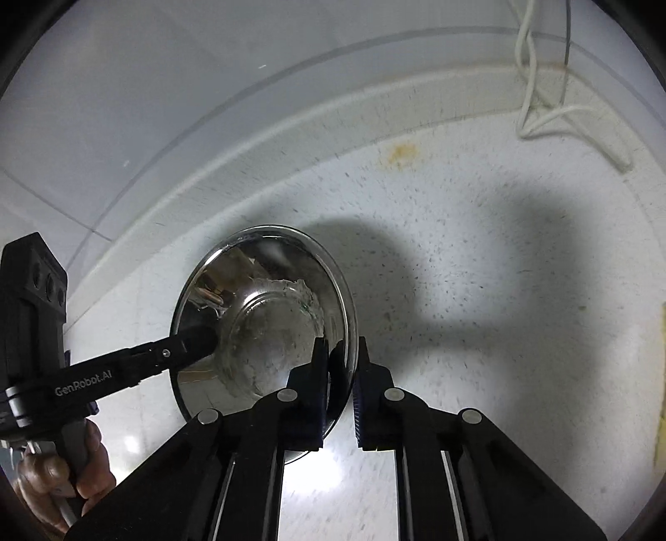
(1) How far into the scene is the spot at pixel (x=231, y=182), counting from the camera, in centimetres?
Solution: 28.1
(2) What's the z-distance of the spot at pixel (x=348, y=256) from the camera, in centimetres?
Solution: 24.1
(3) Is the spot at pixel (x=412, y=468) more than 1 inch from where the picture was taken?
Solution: Yes
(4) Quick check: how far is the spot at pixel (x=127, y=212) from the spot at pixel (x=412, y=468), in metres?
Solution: 0.397
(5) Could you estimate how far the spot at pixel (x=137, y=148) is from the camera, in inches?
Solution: 7.5
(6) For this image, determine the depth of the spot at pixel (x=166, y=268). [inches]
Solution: 12.8
